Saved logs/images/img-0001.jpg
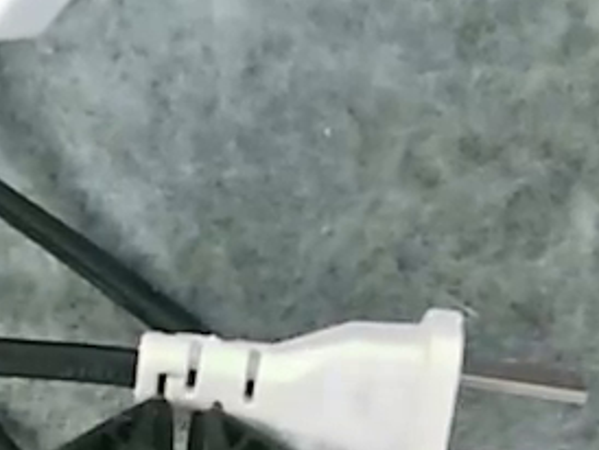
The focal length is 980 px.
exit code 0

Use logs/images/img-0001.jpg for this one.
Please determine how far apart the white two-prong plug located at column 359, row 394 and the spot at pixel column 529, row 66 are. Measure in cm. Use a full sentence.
The direct distance between the white two-prong plug located at column 359, row 394 and the spot at pixel column 529, row 66 works out to 4.5 cm.
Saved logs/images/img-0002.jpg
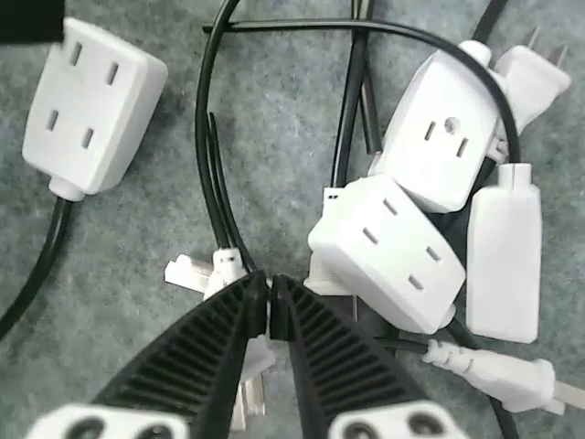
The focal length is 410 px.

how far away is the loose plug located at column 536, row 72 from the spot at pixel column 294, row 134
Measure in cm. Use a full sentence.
As the crow flies, the spot at pixel column 294, row 134 to the loose plug located at column 536, row 72 is 8.5 cm.
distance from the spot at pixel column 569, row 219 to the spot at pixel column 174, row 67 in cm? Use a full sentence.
Taking depth into account, the spot at pixel column 569, row 219 and the spot at pixel column 174, row 67 are 15.9 cm apart.
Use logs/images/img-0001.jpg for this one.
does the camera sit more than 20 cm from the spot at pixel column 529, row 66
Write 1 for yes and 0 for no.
0
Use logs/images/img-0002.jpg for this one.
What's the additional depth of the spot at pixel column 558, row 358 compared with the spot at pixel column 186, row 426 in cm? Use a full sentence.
The front-to-back separation from the spot at pixel column 186, row 426 back to the spot at pixel column 558, row 358 is 9.1 cm.
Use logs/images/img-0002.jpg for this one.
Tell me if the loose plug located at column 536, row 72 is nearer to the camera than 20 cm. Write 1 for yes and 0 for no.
1
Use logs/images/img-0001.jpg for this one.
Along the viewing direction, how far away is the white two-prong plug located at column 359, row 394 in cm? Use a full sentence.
The camera is separated from the white two-prong plug located at column 359, row 394 by 11.6 cm.
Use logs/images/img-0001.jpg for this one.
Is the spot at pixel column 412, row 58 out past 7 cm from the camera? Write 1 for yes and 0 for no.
1
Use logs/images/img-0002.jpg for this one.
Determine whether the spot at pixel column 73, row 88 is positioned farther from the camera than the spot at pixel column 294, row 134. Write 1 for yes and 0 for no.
0
